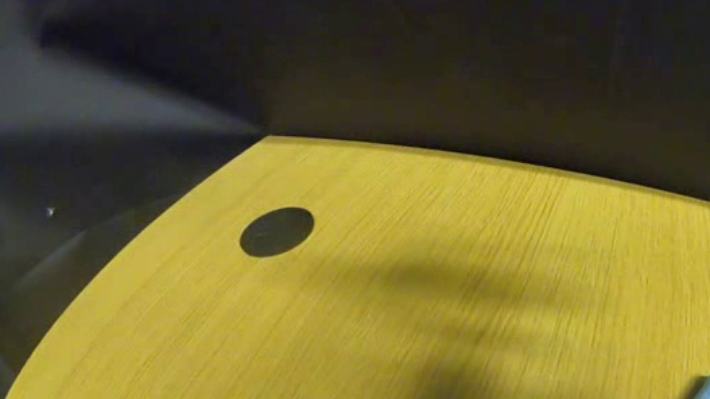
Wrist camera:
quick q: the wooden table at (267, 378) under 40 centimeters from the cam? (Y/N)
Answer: Y
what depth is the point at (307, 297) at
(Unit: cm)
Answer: approximately 23.4 centimeters
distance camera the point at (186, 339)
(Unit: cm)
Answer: approximately 22.8 centimeters
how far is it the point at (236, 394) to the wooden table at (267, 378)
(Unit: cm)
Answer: approximately 1.9 centimeters
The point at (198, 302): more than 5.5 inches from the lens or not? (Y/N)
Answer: Y
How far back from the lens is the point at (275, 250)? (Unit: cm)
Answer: approximately 27.8 centimeters
